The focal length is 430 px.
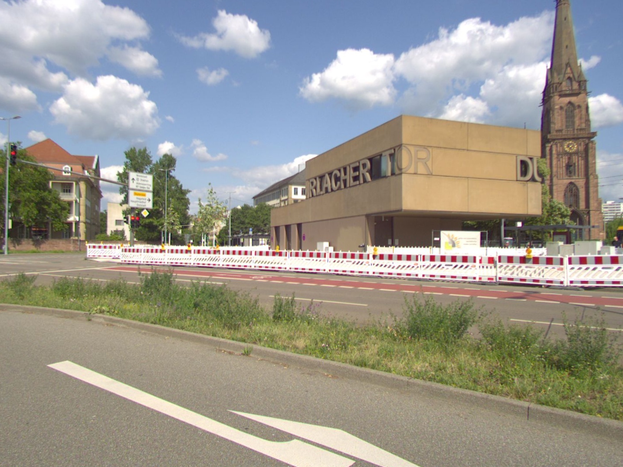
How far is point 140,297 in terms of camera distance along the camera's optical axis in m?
10.1

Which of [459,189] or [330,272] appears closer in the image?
[330,272]

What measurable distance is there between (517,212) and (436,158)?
586 cm

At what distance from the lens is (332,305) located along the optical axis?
10.5 m

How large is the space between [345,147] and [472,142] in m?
7.47

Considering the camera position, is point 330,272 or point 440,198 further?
point 440,198

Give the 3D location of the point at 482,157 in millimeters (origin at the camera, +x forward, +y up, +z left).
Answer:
(23828, 3947, -9008)

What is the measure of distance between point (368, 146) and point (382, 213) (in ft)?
13.3

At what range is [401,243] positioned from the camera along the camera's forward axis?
26.0 metres

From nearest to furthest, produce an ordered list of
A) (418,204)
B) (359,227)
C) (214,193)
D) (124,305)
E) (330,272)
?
(124,305) < (330,272) < (418,204) < (359,227) < (214,193)

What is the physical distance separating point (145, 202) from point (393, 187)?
17019 millimetres

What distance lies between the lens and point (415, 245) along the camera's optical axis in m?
26.4

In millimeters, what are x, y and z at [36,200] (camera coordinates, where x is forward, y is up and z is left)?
(71973, 5597, 48106)

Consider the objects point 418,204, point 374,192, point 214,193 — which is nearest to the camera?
point 418,204

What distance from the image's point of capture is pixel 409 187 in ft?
72.5

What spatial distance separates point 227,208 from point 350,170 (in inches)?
419

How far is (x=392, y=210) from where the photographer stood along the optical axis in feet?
74.2

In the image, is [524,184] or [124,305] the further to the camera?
[524,184]

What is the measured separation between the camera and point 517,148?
24.8 metres

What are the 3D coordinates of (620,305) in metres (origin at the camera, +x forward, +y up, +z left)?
(10.77, -1.63, -7.17)

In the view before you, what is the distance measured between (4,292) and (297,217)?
25.3 metres

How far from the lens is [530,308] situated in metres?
10.0

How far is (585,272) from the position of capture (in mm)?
21546
